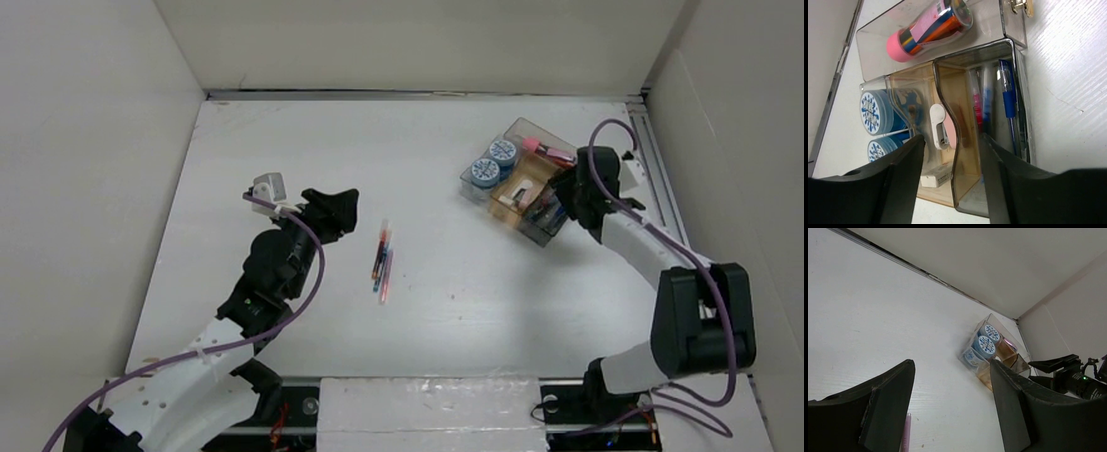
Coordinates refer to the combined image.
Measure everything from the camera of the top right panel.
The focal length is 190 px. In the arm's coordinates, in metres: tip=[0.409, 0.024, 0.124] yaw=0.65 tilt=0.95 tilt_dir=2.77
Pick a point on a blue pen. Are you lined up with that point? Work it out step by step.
Blue pen: at (1008, 100)
Going straight down, the gripper lands at: (1000, 121)
Offset right in the image ≈ 0.016 m
Offset up in the image ≈ 0.026 m
Image right, in the arm's axes = (cos(yaw), sin(yaw)) = (cos(0.65), sin(0.65)) = (0.796, 0.605)
Image up, in the arm's axes = (-sin(yaw), cos(yaw)) = (-0.605, 0.796)
Move = offset right × image right + offset up × image up = 0.016 × (0.796, 0.605) + 0.026 × (-0.605, 0.796) = (-0.003, 0.030) m
Target = tip + move = (0.409, 0.024) + (-0.003, 0.030) = (0.406, 0.054) m
Length of the move = √((-0.003)² + 0.030²) = 0.030 m
Lined up (within 0.02 m)? 0.030 ≥ 0.02, so no
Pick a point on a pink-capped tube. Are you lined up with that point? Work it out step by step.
Pink-capped tube: at (930, 29)
Going straight down, the gripper lands at: (1000, 121)
Offset right in the image ≈ -0.062 m
Offset up in the image ≈ 0.109 m
Image right, in the arm's axes = (cos(yaw), sin(yaw)) = (cos(0.65), sin(0.65)) = (0.796, 0.605)
Image up, in the arm's axes = (-sin(yaw), cos(yaw)) = (-0.605, 0.796)
Move = offset right × image right + offset up × image up = -0.062 × (0.796, 0.605) + 0.109 × (-0.605, 0.796) = (-0.115, 0.049) m
Target = tip + move = (0.409, 0.024) + (-0.115, 0.049) = (0.294, 0.073) m
Length of the move = √((-0.115)² + 0.049²) = 0.125 m
Lined up (within 0.02 m)? 0.125 ≥ 0.02, so no
